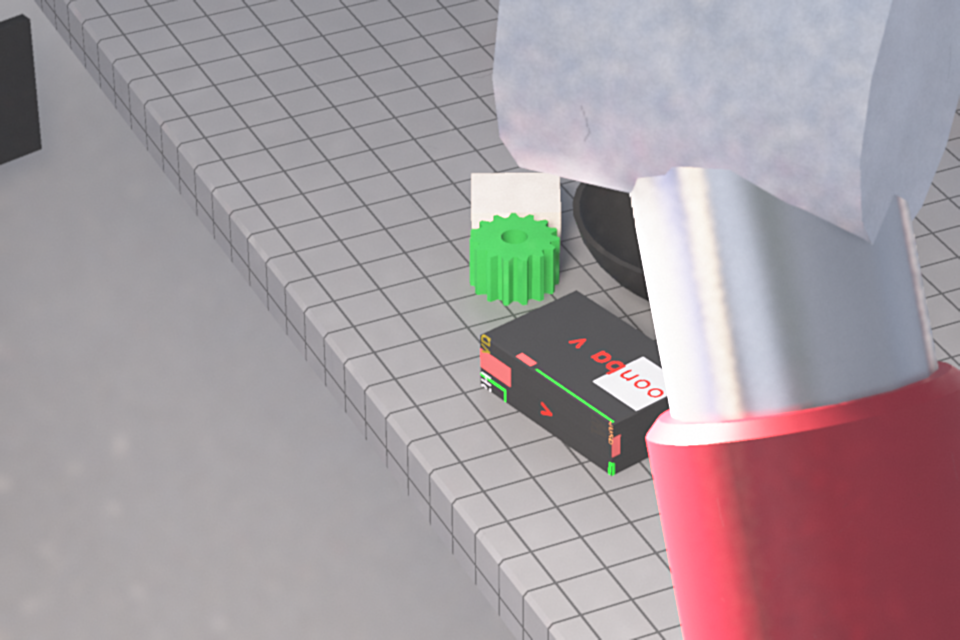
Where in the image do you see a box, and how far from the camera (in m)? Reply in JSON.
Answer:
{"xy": [579, 378], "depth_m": 1.452}

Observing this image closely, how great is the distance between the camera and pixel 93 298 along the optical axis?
3.145 metres

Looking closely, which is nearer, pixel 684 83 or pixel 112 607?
pixel 684 83

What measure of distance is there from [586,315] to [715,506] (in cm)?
83.8

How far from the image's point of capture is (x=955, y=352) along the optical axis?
1515mm

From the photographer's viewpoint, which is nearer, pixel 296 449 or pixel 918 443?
pixel 918 443

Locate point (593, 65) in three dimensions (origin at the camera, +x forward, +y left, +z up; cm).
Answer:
(64.7, -2.1, 4.7)

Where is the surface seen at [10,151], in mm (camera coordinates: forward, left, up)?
(3016, 407, 146)

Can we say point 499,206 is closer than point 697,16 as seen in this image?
No

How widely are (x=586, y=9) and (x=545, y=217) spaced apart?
0.927 m

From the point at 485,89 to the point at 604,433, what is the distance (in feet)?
1.053

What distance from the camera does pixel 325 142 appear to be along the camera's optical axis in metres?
1.666

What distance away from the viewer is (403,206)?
5.307ft

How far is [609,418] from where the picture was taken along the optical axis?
1.428 meters

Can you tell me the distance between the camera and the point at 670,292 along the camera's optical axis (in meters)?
0.662

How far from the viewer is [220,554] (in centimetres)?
283.0

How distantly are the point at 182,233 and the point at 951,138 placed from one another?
1.648 meters

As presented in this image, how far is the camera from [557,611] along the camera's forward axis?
4.488ft
